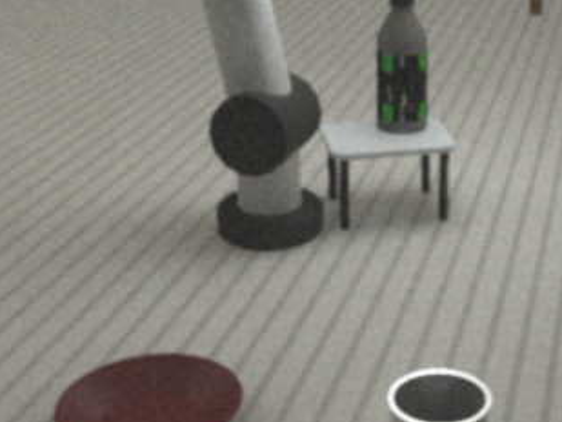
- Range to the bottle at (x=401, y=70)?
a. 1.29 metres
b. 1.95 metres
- a.
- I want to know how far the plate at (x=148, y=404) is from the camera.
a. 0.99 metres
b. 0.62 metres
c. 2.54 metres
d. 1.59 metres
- a.
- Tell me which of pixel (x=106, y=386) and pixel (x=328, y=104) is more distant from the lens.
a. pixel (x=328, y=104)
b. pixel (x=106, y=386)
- a.
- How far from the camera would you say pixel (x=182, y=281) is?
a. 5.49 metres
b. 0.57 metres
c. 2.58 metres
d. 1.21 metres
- d.
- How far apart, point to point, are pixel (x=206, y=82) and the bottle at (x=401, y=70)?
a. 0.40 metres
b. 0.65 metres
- b.
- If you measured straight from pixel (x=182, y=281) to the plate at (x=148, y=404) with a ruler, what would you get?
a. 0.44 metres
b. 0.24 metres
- b.
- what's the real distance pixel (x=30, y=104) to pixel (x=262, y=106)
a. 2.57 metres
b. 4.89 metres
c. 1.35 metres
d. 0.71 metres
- d.
